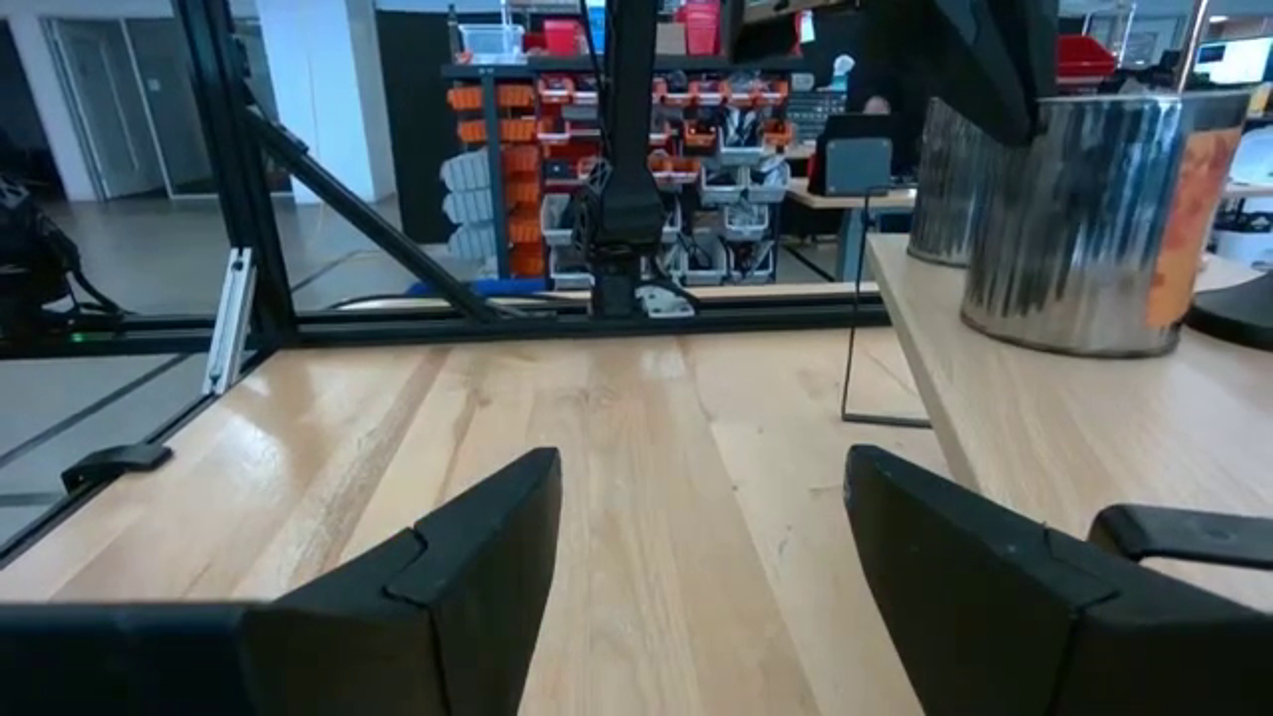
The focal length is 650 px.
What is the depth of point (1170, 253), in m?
0.209
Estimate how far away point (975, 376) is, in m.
0.218
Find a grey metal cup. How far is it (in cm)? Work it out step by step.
Location: (1085, 261)
Endpoints: (1072, 353), (1125, 96)
Size in the image = √((1125 − 1072)² + (353 − 96)²) = 262 px
True size ≈ 8.6 cm
Depth = focal length × true size / size in the image = 650 × 8.6 / 262 = 21.3 cm
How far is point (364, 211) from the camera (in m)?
0.628
